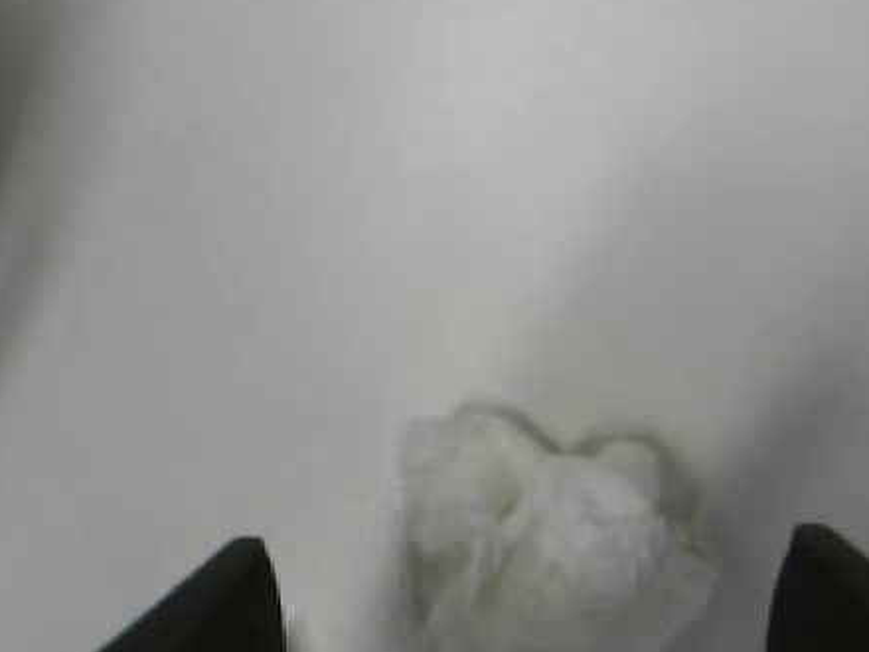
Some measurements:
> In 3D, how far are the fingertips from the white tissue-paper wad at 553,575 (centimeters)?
3
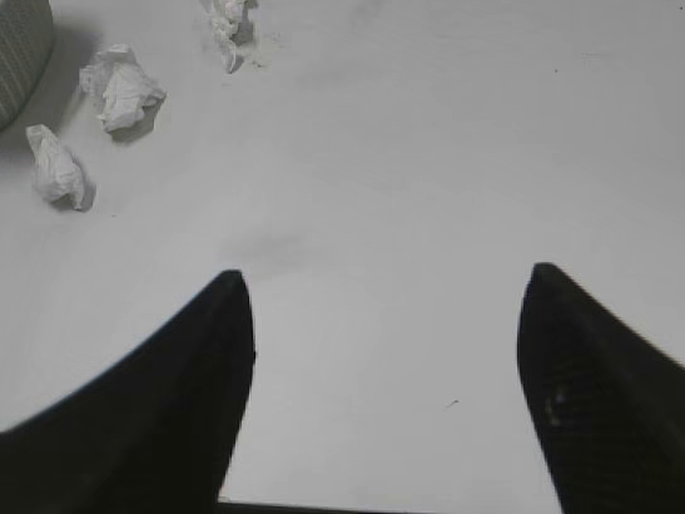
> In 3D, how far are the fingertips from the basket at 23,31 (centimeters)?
43
